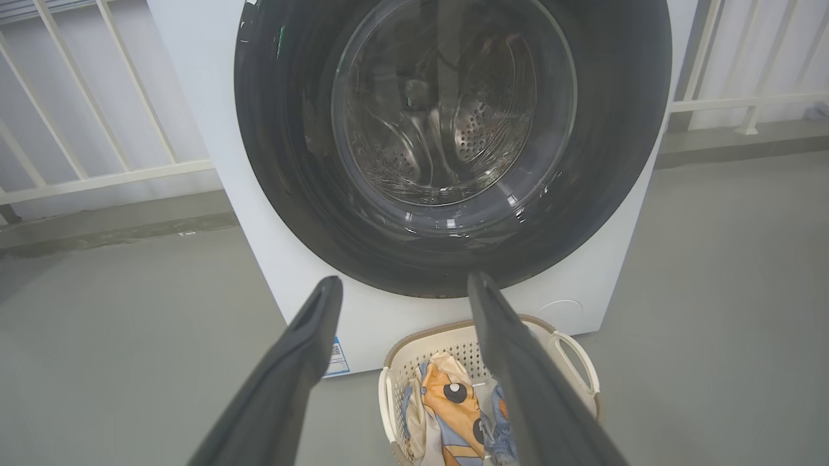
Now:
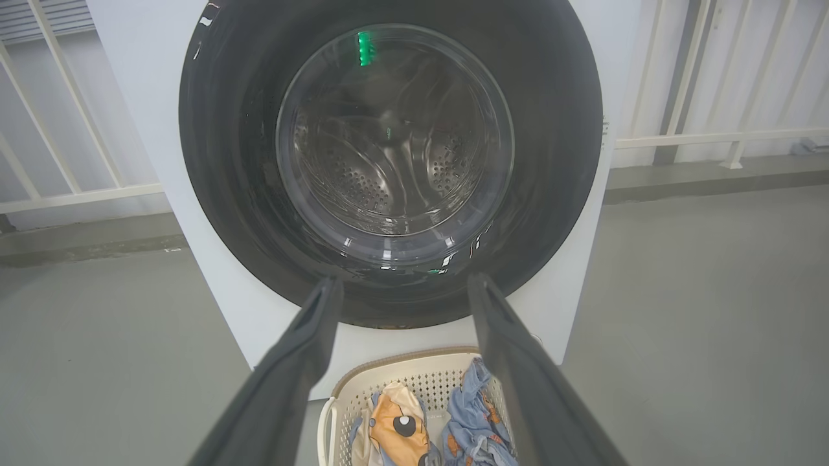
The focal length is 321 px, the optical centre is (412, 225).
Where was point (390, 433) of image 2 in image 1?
[441, 400]
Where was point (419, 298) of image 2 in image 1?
[471, 267]
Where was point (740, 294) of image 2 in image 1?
[763, 257]
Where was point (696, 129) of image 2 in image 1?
[712, 95]
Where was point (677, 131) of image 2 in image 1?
[694, 96]
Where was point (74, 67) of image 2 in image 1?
[73, 47]
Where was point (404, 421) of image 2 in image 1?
[454, 388]
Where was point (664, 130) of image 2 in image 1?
[680, 96]
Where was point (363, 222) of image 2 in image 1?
[410, 193]
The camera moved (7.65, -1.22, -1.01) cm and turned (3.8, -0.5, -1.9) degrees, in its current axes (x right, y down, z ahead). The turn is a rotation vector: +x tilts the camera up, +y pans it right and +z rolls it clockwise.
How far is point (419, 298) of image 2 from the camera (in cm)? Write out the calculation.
Same point in image 1: (471, 267)
Lens distortion: small
With the camera's turn undone = (471, 267) rotated by (-3.8, 0.5, 1.9) degrees = (473, 291)
Shift in x = 473 - 419 = 54 px
Pixels from centre = 473 - 412 = 61 px
Depth = (focal length * move right - pixels from centre * move ahead) / shift = (321 * 7.65 - 61 * (-1.01)) / 54 = (2455.65 - (-61.61)) / 54 = 2517.26 / 54 = 46.6 cm
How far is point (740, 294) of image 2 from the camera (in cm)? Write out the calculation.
Same point in image 1: (763, 257)
Lens distortion: too large to triangulate
Estimated depth ~ 77.8 cm
